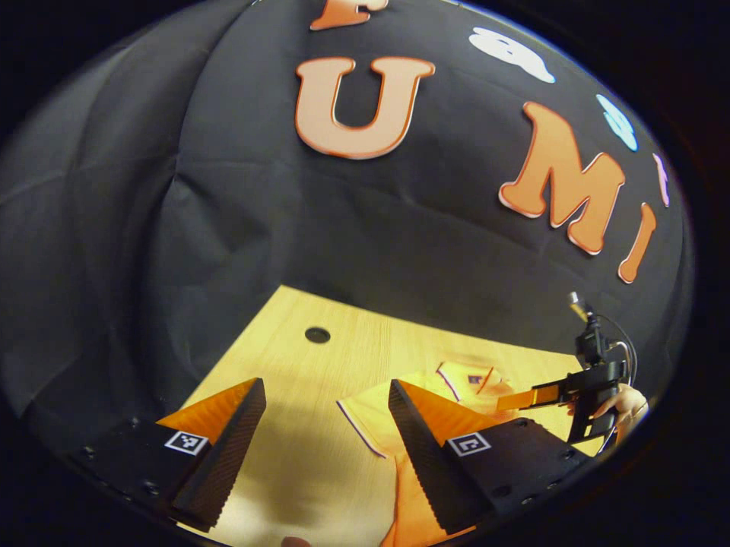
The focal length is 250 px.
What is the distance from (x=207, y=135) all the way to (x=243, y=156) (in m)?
0.12

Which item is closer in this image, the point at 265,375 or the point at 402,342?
the point at 265,375

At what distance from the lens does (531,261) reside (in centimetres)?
46.9

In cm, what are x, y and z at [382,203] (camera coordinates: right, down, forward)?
(3.7, -16.0, 47.1)

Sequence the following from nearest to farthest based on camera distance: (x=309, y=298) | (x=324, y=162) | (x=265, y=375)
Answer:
(x=265, y=375) < (x=324, y=162) < (x=309, y=298)

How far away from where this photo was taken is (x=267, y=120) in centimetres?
38.7

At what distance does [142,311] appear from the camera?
1.430ft

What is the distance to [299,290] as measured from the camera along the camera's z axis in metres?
0.60

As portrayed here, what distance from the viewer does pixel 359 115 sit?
0.38 m

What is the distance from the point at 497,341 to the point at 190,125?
40.51 inches

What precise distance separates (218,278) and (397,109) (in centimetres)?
61.6

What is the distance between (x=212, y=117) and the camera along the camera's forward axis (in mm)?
359

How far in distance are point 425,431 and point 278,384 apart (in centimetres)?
31.8

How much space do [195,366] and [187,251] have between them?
41.9 cm

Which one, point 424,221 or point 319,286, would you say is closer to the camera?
point 424,221

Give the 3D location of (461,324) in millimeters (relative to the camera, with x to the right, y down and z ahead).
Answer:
(258, 149, 593)

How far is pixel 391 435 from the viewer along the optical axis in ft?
0.95

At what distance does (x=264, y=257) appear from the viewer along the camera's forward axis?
553mm

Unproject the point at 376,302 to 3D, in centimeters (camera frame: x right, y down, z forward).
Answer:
(2.8, 8.1, 59.1)

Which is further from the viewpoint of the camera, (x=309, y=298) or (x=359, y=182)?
(x=309, y=298)

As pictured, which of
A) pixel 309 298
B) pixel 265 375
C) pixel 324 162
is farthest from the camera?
pixel 309 298

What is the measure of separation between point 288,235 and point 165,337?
0.52 metres

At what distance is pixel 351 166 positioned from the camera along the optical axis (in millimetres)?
440
